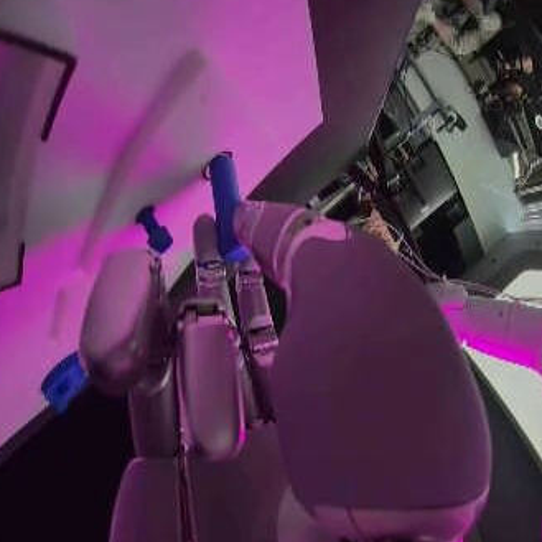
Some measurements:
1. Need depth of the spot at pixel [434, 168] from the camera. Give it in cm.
That's 104.6 cm.
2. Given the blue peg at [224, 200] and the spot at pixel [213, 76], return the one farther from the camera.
The blue peg at [224, 200] is more distant.
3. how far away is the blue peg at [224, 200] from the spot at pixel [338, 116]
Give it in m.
Roughly 0.180 m.
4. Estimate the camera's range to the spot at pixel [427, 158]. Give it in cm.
106.6 cm or so.
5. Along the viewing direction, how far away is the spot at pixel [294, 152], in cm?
23.2 cm.
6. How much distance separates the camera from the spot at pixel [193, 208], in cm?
It's 16.3 cm away.
